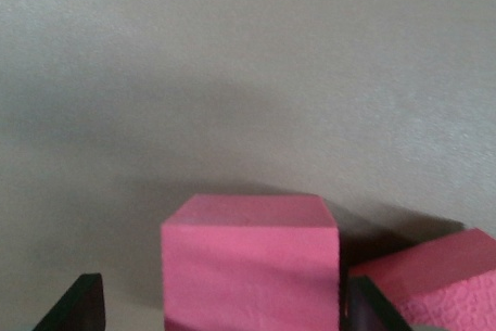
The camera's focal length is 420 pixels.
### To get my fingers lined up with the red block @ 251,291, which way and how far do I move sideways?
Right by 9 millimetres

